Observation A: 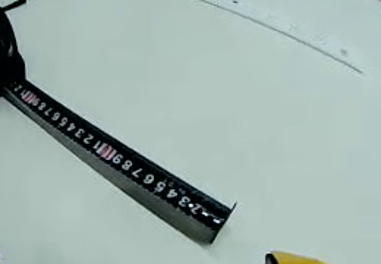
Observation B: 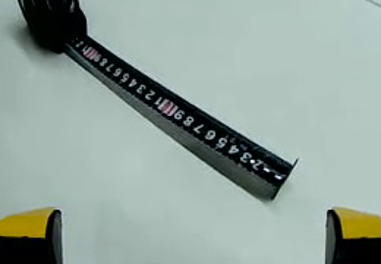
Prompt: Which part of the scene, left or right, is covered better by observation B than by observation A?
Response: left

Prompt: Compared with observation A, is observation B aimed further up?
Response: no

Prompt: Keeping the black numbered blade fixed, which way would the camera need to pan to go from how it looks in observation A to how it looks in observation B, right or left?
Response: left

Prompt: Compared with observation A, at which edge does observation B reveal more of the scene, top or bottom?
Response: bottom

